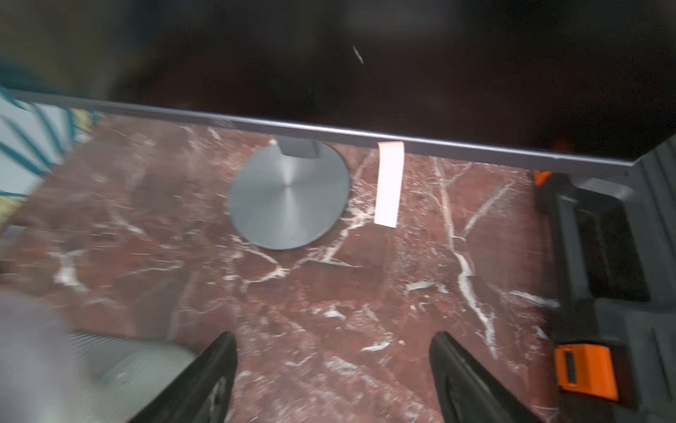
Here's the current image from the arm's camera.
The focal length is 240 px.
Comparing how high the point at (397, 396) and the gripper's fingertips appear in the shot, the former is lower.
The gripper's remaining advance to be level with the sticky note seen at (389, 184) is 12.7 cm.
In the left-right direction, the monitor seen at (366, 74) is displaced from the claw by 1.9 cm right.
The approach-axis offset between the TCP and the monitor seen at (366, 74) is 10.1 cm.
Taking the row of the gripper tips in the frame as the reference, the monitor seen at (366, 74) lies above it.
